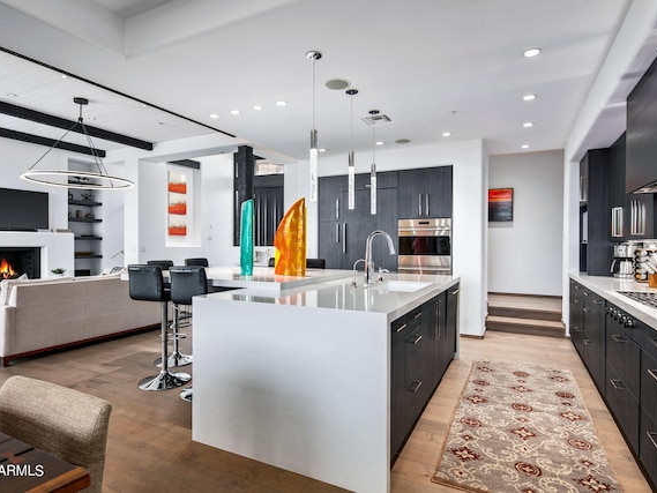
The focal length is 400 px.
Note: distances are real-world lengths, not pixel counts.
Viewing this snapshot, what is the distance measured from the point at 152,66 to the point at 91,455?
2.79 metres

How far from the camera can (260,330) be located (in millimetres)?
2158

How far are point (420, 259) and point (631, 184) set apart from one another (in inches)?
120

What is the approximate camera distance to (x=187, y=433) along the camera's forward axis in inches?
98.5

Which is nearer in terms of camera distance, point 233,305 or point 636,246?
point 233,305

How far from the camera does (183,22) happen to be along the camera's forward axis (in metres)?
2.59

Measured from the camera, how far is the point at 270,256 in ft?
27.7

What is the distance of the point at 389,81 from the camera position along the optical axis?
3.29m

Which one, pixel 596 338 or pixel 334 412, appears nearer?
pixel 334 412

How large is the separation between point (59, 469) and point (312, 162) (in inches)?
87.9

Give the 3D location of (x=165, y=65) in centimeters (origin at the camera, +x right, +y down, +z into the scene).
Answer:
(-120, -134, 296)

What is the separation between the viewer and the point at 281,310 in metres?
2.10

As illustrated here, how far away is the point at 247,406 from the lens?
7.19ft

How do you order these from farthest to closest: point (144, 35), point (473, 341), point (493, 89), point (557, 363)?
point (473, 341), point (557, 363), point (493, 89), point (144, 35)

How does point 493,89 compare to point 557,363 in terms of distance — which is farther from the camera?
point 557,363

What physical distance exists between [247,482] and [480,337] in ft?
12.9

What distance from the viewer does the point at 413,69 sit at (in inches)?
121

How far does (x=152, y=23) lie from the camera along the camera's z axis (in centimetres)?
270

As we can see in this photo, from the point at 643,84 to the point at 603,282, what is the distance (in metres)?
1.87

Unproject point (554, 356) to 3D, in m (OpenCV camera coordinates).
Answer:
(2.44, 1.18, 4.30)

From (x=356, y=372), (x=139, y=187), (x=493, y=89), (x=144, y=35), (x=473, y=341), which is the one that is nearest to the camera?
(x=356, y=372)

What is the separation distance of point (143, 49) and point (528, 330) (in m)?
5.35

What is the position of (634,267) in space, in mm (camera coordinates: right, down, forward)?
(3040, 207, 3963)
